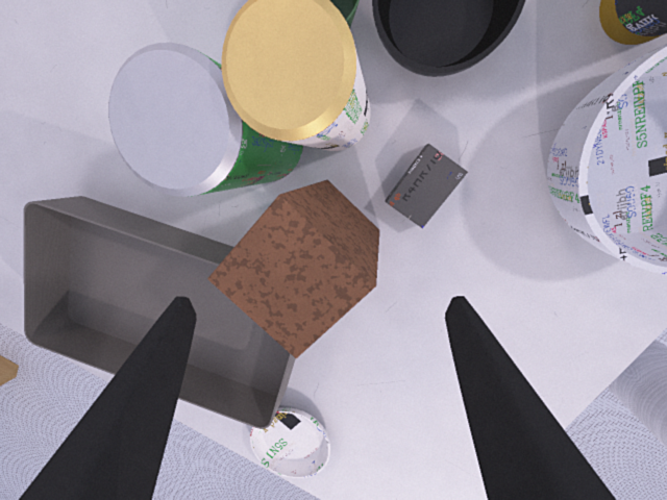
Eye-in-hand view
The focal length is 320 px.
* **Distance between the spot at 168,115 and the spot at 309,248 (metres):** 0.086 meters
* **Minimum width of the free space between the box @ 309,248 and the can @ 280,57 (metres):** 0.022 meters
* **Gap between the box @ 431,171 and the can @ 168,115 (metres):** 0.075 meters
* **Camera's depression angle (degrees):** 72°
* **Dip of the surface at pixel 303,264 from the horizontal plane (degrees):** 0°
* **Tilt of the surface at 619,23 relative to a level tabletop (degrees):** 89°
